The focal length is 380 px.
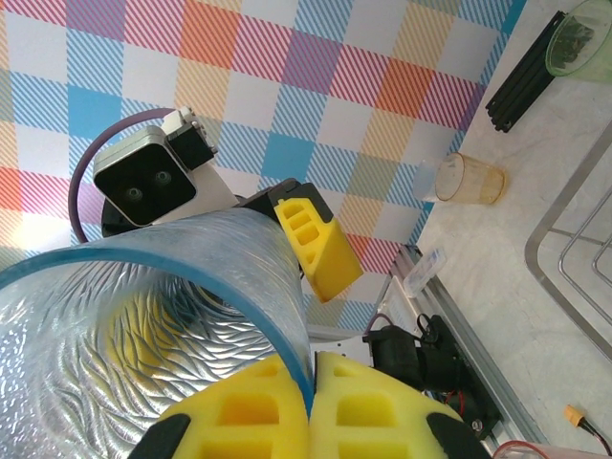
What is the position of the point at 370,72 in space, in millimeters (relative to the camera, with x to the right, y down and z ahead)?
(121, -278, 656)

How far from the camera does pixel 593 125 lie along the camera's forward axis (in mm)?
422

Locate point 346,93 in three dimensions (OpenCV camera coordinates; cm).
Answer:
(8.0, -24.6, 66.9)

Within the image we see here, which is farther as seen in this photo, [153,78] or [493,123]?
[153,78]

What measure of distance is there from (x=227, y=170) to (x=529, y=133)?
0.50 meters

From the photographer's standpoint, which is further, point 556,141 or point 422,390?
point 422,390

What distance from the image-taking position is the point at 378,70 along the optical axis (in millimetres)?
656

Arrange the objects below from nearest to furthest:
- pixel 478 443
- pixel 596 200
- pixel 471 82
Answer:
pixel 478 443, pixel 596 200, pixel 471 82

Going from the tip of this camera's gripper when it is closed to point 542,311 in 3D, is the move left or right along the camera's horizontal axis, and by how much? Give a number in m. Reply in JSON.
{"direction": "right", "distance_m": 0.285}

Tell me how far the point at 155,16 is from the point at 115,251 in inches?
25.79

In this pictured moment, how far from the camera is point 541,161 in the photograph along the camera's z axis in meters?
0.48

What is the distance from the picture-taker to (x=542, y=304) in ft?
1.46

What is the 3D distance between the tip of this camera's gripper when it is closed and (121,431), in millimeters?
63

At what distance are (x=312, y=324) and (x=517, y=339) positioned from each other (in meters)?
0.51

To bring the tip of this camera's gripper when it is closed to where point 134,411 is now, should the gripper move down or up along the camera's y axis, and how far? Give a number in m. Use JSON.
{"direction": "down", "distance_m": 0.021}

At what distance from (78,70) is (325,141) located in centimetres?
43.5

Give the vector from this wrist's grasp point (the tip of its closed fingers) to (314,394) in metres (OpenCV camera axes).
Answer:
(0.001, -0.005, -0.023)

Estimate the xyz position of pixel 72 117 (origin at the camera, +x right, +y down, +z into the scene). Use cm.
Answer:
(-40.0, -19.8, 64.9)

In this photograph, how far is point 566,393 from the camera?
0.40 metres

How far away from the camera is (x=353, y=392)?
0.07 meters

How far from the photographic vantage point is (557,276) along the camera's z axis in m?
0.43

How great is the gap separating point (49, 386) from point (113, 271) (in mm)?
38

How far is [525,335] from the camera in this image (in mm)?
461

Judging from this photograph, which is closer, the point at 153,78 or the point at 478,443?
the point at 478,443

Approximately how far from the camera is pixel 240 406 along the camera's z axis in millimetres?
71

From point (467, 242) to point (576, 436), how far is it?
298 millimetres

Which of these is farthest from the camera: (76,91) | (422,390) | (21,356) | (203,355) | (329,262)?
(76,91)
